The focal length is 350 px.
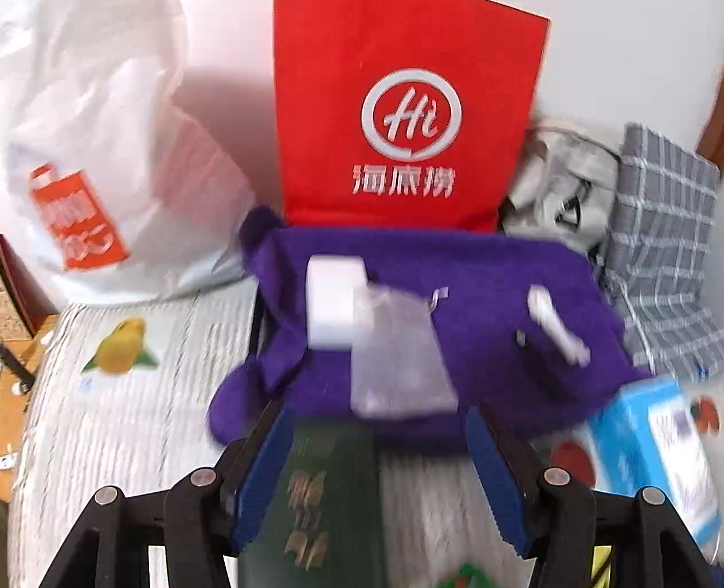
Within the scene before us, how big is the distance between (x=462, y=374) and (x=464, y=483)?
0.301 ft

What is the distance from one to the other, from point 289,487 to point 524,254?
0.33 metres

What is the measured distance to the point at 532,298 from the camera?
1.041ft

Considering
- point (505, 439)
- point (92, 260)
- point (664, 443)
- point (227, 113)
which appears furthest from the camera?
point (227, 113)

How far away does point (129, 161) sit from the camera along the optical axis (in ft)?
0.61

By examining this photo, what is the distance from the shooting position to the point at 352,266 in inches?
12.09

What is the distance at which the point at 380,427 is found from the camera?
0.21 m

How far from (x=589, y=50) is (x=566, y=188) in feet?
0.70

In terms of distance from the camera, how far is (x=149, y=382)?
0.26 meters

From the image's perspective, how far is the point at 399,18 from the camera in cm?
20.6

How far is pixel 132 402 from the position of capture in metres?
0.24

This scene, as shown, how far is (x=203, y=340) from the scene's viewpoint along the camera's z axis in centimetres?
28.8

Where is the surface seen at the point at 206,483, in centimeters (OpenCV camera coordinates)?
(-3.8, 4.4, 6.9)

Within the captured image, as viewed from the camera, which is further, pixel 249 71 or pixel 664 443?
pixel 249 71

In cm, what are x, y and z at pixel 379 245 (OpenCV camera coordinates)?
(1.7, -4.8, 35.0)

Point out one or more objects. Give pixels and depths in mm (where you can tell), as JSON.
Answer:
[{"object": "white plastic bag", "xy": [93, 137]}, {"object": "grey bag", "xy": [563, 177], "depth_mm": 336}, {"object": "clear bag", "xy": [396, 355]}, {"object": "dark green book", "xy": [321, 515], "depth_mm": 151}]

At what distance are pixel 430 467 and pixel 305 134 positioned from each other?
282 mm
